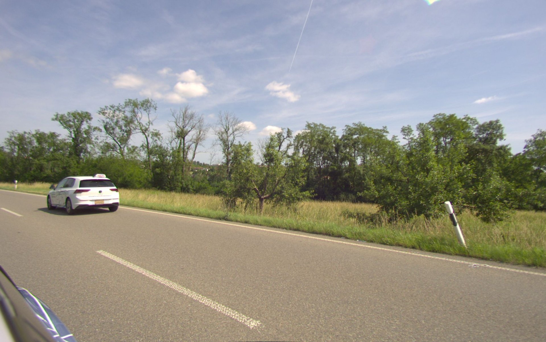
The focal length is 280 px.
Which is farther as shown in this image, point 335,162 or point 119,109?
point 119,109

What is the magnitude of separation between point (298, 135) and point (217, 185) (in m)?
22.9

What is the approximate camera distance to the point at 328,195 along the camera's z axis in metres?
53.7

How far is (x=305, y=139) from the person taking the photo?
56.9m

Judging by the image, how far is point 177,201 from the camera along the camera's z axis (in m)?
18.3

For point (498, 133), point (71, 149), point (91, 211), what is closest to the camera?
point (91, 211)

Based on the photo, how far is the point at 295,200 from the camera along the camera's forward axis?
1531 cm

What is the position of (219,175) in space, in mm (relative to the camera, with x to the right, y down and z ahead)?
(-9831, 1036, 56928)

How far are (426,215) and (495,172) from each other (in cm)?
308

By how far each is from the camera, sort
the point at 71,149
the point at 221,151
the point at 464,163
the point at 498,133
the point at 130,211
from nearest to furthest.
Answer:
the point at 130,211, the point at 464,163, the point at 498,133, the point at 221,151, the point at 71,149

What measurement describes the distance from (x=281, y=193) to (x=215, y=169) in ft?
131

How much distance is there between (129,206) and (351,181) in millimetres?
49498

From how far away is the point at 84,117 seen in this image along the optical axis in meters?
77.3

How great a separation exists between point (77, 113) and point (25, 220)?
8571 centimetres

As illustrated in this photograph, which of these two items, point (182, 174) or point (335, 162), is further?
point (182, 174)

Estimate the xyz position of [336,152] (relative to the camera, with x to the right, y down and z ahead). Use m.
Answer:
(13.44, -3.36, 56.59)

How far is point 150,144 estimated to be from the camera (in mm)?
60329

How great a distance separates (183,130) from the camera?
54012 mm

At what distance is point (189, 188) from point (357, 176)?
32571 millimetres

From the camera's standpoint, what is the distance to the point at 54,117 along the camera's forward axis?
7589cm

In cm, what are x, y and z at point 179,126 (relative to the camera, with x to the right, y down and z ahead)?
(-1996, -934, 6305)

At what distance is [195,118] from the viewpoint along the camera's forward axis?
206 feet

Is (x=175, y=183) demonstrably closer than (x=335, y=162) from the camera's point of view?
No
